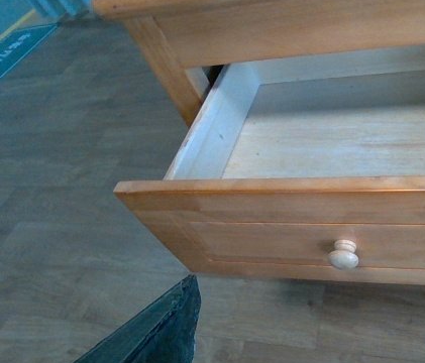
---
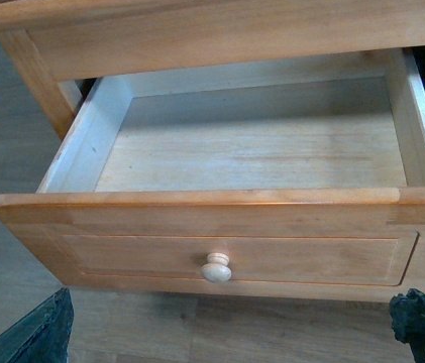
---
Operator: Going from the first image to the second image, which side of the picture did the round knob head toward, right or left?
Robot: left
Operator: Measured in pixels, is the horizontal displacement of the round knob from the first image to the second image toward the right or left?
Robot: left
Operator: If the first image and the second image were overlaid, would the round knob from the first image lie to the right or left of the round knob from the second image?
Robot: right
